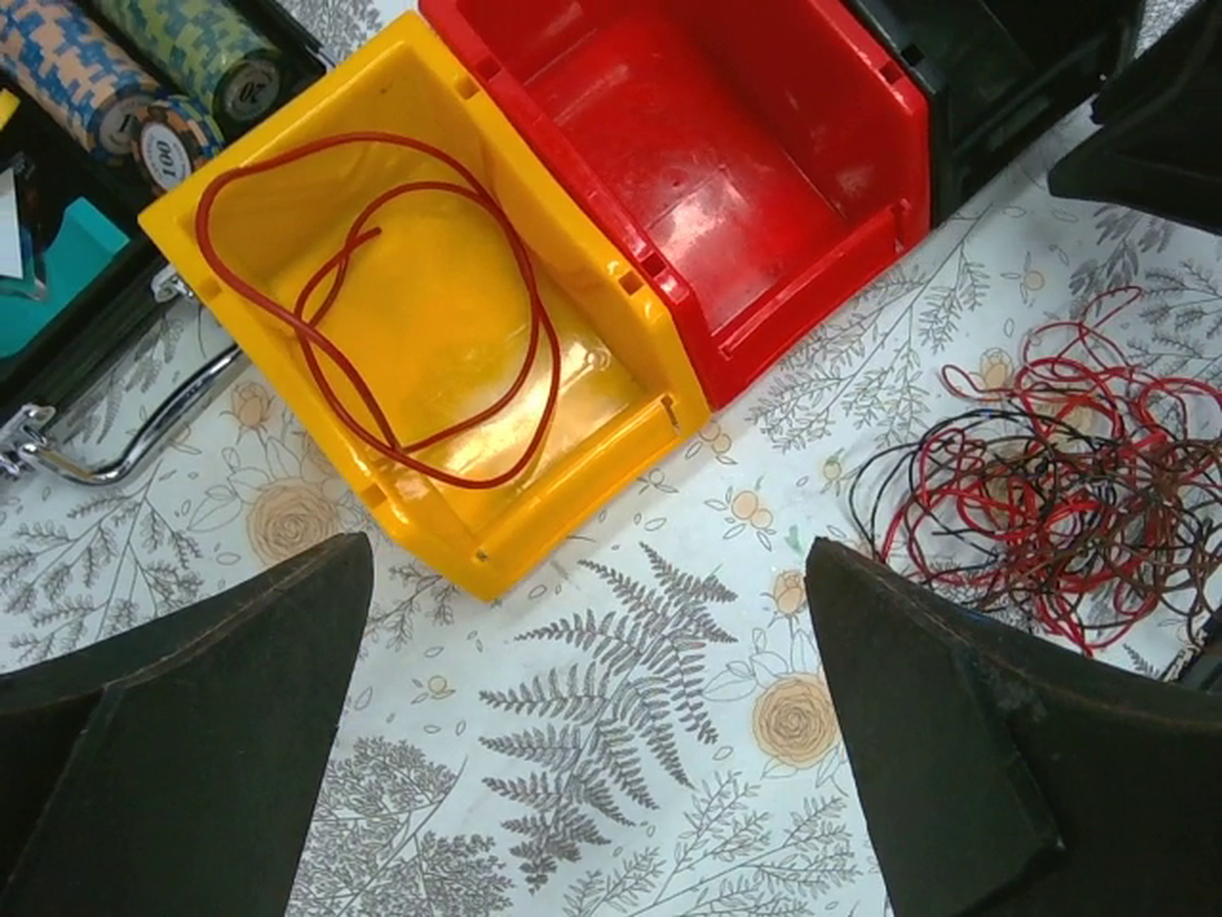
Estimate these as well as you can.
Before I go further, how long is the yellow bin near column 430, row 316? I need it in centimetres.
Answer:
18.1 centimeters.
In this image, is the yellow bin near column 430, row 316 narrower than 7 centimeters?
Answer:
No.
